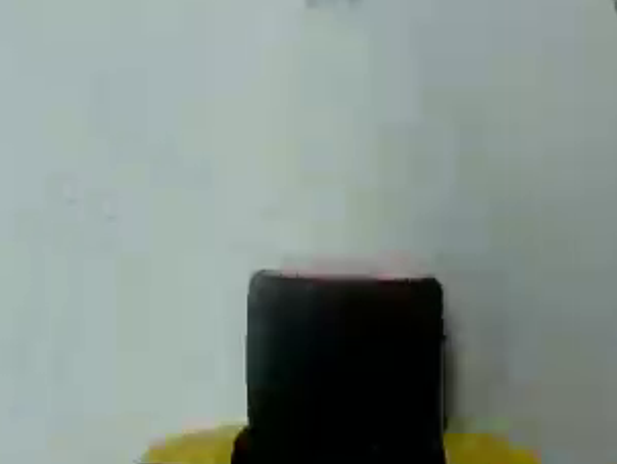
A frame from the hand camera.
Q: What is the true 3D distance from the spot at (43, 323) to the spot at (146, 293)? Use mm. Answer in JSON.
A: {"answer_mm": 77}
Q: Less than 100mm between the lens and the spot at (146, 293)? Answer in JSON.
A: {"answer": false}
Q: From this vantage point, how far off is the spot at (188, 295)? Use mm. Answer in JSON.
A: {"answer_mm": 200}
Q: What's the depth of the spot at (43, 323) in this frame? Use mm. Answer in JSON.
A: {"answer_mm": 215}
